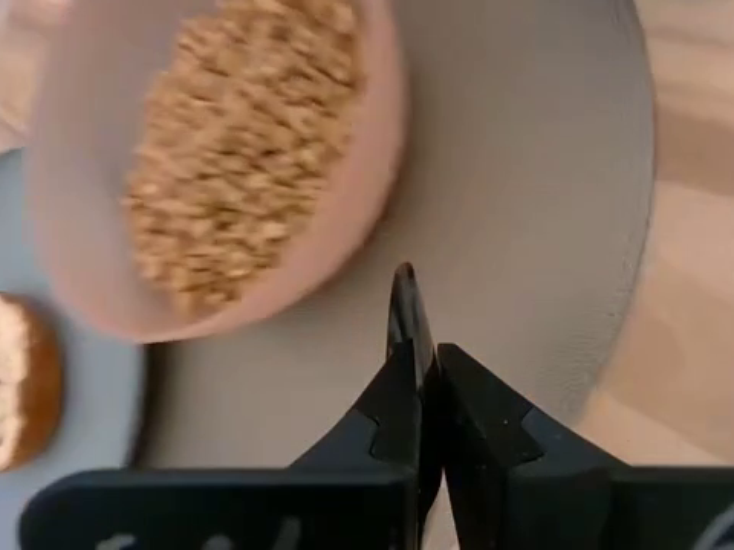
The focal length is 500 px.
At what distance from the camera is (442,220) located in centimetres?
19.4

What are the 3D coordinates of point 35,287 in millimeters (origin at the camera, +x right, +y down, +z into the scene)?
(-207, 8, 317)

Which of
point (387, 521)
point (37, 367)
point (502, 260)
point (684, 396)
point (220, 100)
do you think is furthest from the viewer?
point (37, 367)

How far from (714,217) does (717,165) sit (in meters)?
0.017

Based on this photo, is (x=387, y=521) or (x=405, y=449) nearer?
(x=387, y=521)

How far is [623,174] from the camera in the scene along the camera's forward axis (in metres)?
0.165

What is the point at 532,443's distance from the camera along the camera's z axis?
63 millimetres

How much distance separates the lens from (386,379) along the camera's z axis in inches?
3.38

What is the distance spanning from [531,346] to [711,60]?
112mm

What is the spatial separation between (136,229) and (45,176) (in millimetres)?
45

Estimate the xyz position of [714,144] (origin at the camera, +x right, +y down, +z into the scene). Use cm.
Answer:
(11.2, -4.2, 15.5)

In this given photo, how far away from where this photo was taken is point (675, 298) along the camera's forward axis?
154 millimetres

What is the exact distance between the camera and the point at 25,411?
0.274m

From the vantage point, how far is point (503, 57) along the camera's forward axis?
19.1cm

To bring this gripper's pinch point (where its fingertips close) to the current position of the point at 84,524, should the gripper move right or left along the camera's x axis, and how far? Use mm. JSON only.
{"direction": "left", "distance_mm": 36}

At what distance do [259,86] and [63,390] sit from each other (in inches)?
8.36

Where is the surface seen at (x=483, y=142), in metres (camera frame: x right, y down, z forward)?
(0.045, -0.051, 0.190)

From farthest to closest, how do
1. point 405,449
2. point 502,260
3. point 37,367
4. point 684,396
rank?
point 37,367 → point 502,260 → point 684,396 → point 405,449

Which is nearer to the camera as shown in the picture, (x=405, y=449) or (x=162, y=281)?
(x=405, y=449)

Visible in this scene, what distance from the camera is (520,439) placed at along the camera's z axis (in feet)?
0.211

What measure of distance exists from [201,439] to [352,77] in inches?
6.92

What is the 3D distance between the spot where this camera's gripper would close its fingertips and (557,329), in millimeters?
78

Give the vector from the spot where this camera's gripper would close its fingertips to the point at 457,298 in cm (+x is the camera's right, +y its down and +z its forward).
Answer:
(1.9, -1.0, 7.8)

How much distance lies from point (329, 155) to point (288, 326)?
78 millimetres

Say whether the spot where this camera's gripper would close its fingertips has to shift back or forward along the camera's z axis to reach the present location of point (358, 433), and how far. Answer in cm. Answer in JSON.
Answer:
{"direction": "back", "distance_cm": 4.2}

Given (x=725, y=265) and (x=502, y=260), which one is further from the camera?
(x=502, y=260)

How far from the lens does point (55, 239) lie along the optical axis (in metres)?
0.212
